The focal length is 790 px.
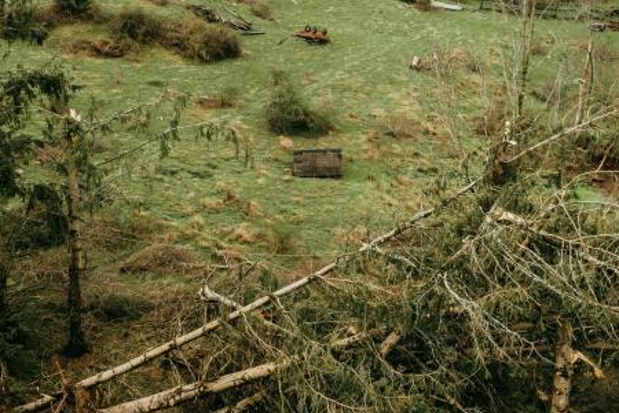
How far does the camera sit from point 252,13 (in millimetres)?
32297

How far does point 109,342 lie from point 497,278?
652 cm

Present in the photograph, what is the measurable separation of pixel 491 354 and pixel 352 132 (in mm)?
13135

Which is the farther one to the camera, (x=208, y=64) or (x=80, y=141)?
(x=208, y=64)

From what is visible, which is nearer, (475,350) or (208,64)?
(475,350)

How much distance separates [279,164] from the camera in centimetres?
2007

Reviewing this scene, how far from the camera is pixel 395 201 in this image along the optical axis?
60.3ft

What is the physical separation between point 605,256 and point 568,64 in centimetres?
1342

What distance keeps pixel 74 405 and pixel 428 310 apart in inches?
188

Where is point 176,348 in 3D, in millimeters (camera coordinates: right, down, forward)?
(-1863, 2001, 11334)

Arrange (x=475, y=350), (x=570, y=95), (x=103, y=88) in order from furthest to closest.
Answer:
1. (x=103, y=88)
2. (x=570, y=95)
3. (x=475, y=350)

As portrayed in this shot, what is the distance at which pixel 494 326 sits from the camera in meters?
10.1

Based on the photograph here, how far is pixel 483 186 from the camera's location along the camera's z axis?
1061cm

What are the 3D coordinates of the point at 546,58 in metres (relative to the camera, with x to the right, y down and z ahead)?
(9.55, -5.95, 31.08)

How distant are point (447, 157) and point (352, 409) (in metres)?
11.7

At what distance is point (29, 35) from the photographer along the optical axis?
11.1 meters

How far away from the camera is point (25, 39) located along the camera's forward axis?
36.4ft

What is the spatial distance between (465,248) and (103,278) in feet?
24.6

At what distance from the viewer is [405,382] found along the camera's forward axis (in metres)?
10.0

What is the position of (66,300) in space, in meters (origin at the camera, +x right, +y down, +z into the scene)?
(-4.17, 1.61, 13.88)

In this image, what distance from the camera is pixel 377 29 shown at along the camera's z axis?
33.5 meters

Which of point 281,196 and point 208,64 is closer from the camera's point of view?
point 281,196

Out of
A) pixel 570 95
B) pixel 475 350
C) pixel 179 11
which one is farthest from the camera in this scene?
pixel 179 11
